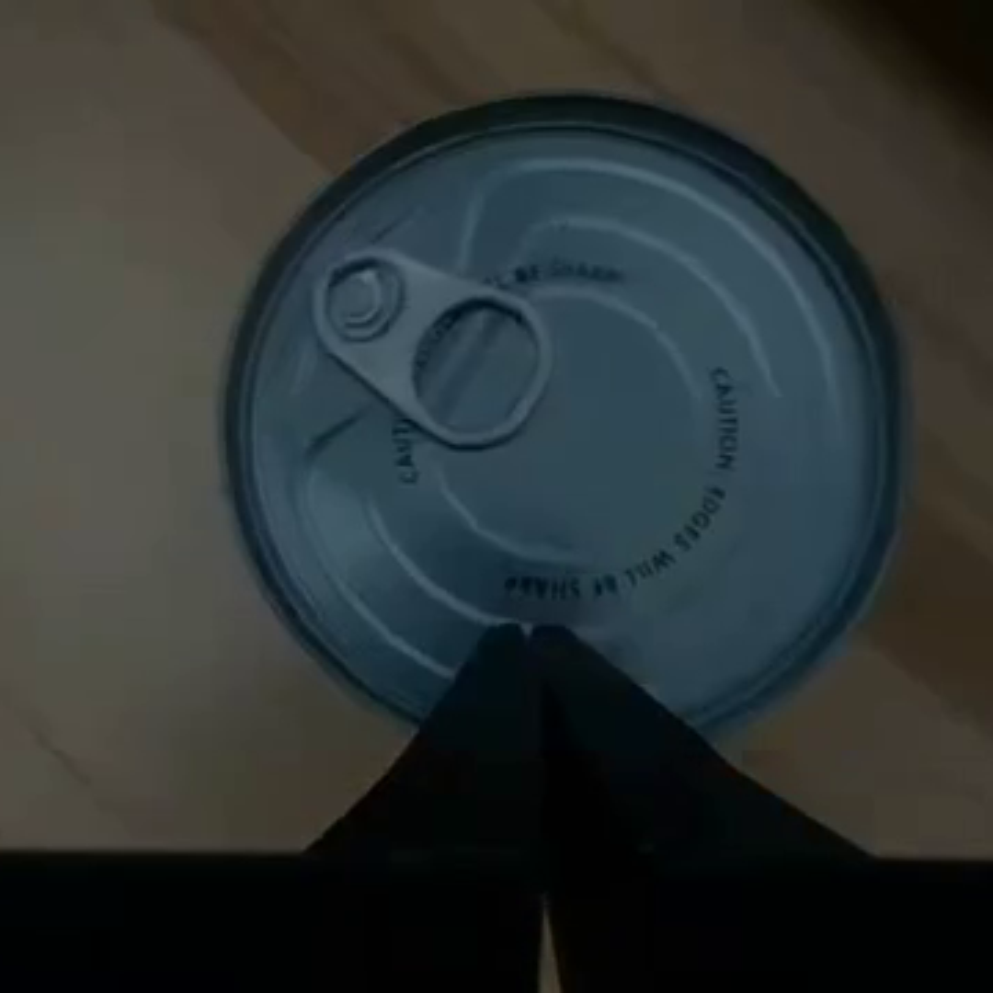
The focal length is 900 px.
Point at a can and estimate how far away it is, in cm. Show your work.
Position in the image: (572, 415)
Opposite edges: (224, 400), (905, 419)
Apparent size = √((905 - 224)² + (419 - 400)²) = 681 px
Real size ≈ 9.1 cm
Distance from the camera = focal length · real size / apparent size = 900 · 9.1 / 681 = 12.0 cm
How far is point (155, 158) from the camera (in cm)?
14.3
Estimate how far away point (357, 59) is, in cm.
14.4
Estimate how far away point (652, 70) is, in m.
0.142
